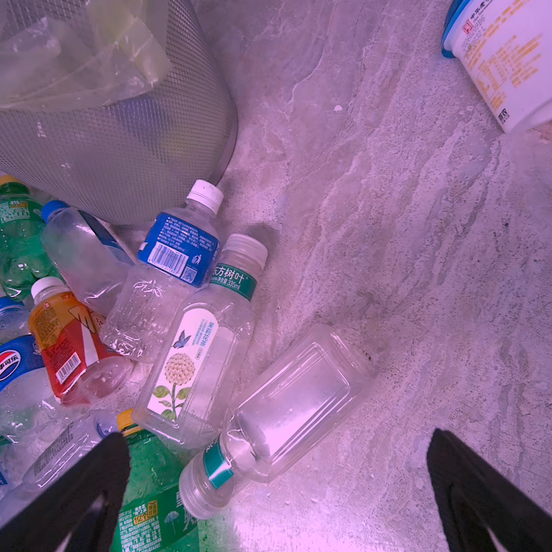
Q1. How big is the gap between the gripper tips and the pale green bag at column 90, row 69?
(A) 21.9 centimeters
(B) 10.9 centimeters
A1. A

